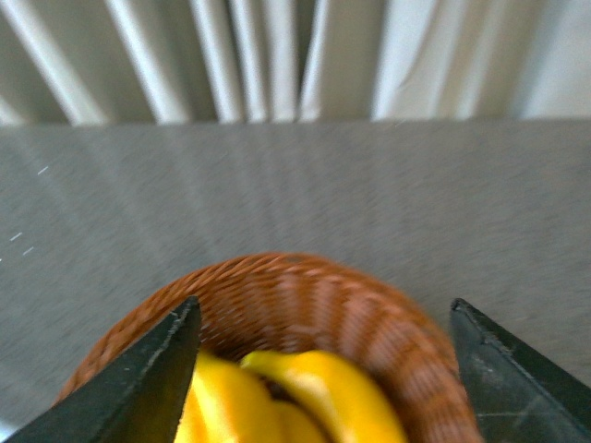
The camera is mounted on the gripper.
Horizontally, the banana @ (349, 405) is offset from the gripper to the right.
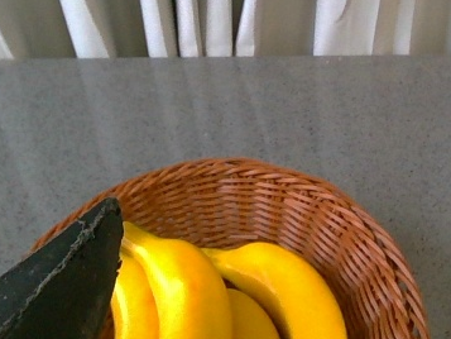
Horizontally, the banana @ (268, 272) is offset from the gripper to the left.
